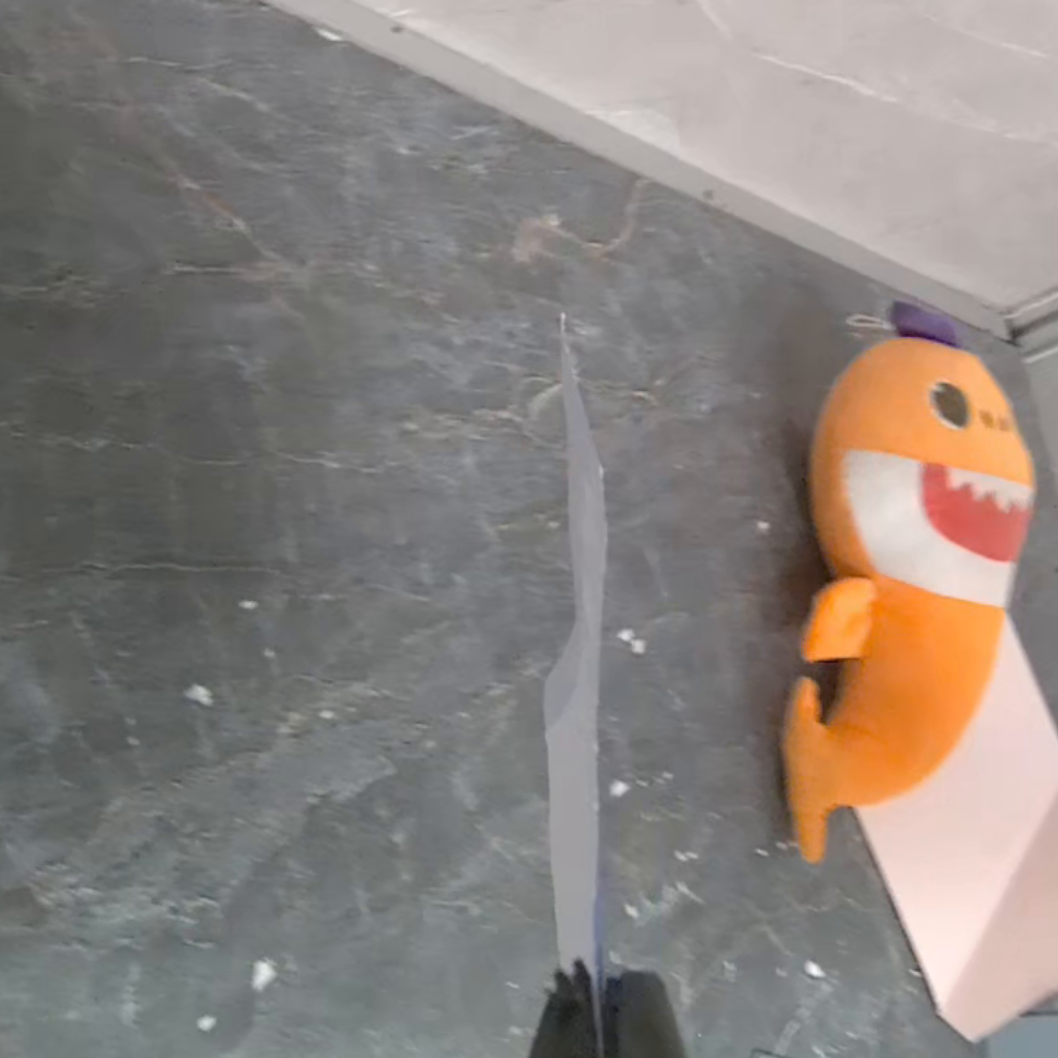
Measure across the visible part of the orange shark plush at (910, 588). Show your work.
Physical size ≈ 21.1 cm
Opposite edges: (890, 799), (937, 315)
Size in the image = √((937 - 890)² + (799 - 315)²) = 486 px
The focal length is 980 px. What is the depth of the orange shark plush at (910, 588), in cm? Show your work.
Distance = focal length × physical size / size in the image = 980 × 21.1 / 486 = 42.5 cm
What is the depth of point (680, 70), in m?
0.465
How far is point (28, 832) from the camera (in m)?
0.225
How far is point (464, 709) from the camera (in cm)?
31.6
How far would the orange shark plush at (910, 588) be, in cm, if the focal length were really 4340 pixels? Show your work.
Distance = focal length × physical size / size in the image = 4340 × 21.1 / 486 = 188.4 cm
